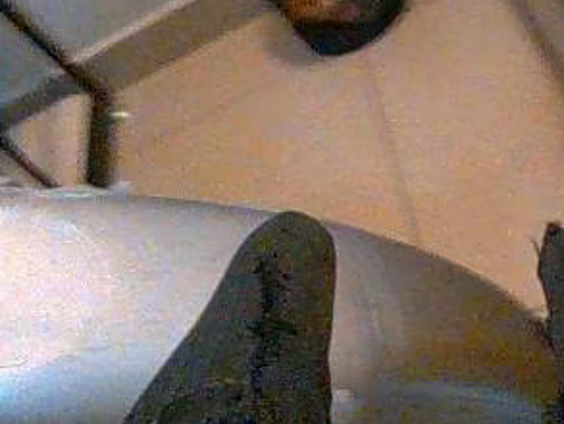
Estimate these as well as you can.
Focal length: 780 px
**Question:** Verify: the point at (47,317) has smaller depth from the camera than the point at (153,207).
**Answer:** yes

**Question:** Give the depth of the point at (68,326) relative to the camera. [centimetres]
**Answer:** 24.7 cm

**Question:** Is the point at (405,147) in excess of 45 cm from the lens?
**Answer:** yes

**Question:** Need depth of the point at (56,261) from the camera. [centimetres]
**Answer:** 26.0 cm

